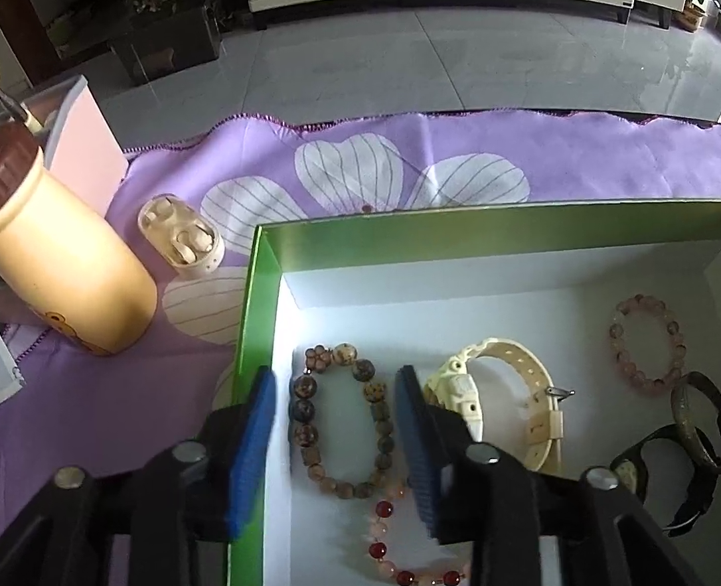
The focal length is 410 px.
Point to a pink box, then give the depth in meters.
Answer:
[81, 144], 0.234 meters

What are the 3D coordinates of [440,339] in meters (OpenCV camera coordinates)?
(0.041, 0.024, 0.205)

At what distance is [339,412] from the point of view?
189mm

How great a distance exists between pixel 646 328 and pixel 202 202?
0.303m

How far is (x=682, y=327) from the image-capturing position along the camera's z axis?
0.621 feet

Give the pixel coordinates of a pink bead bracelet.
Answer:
(646, 343)

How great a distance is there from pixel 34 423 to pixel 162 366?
0.358 ft

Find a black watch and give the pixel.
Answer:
(692, 489)

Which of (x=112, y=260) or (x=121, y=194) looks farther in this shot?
(x=121, y=194)

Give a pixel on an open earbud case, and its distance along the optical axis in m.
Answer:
(181, 243), 0.234 m

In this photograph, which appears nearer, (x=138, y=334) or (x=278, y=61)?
(x=138, y=334)

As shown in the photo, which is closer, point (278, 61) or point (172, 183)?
point (172, 183)

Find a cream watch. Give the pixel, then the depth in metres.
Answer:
(500,403), 0.185 metres

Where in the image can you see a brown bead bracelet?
[307, 413]

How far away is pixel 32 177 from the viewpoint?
0.429 ft

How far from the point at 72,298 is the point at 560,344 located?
0.255 m

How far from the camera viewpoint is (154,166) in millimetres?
299

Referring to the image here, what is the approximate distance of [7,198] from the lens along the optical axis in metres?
0.119

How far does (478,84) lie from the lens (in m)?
1.039

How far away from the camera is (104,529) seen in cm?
6.0

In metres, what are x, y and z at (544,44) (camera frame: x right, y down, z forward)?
(0.678, -0.877, 1.159)

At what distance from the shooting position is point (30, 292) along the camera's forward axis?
0.155 metres

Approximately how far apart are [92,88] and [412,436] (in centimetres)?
195.9
